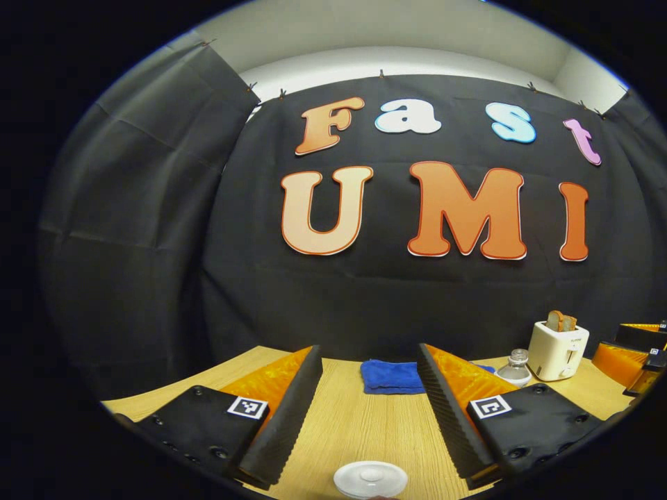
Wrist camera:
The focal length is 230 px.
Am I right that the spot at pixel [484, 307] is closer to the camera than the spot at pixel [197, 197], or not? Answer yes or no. Yes.
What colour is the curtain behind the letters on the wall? Black
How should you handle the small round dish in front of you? Gently, by its rim
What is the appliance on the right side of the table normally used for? Toasting bread
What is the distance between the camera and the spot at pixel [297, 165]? Approximately 78.6 centimeters.
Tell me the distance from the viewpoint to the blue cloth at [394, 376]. Approximately 47.2 centimeters.
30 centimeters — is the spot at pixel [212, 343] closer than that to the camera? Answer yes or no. No.
